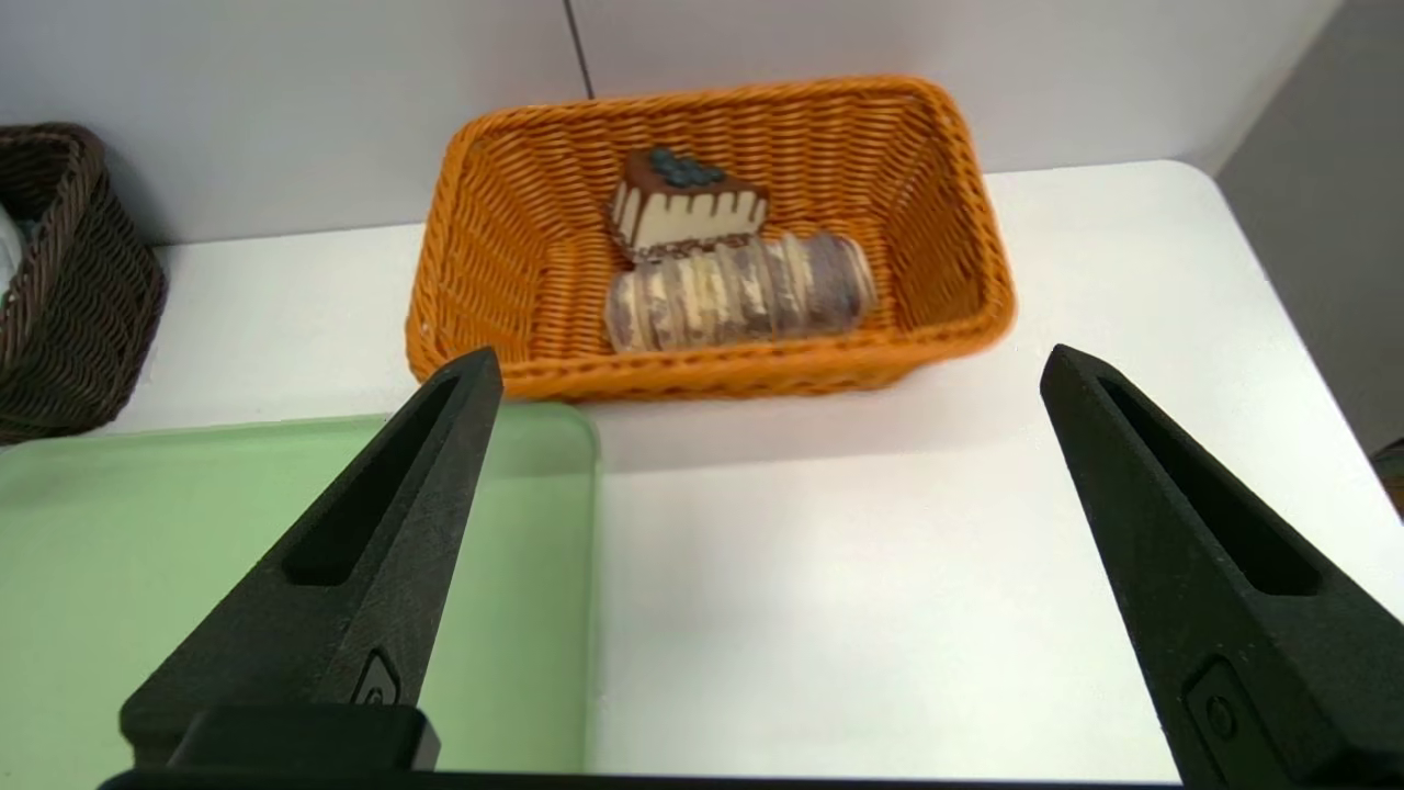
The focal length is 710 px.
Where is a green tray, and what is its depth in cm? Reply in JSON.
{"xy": [144, 514], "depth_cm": 40.7}
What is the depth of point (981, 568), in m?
0.36
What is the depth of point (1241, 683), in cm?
7.0
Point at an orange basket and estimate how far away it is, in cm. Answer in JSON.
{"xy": [856, 140], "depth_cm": 43.7}
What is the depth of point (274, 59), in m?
0.40
